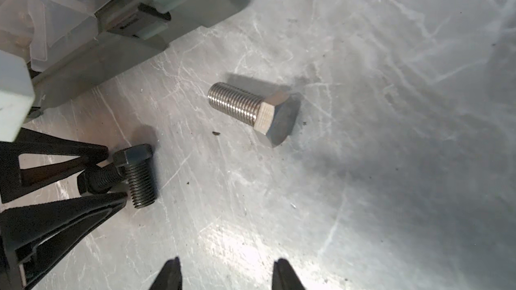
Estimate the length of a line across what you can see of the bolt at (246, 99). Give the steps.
Actual size: about 4.8 cm
Edges: (219, 82), (292, 128)
Size in the image = sqrt((292 - 219)^2 + (128 - 82)^2) = 86 px
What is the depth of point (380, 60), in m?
0.127
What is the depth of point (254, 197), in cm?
15.9
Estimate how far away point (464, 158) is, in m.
0.110
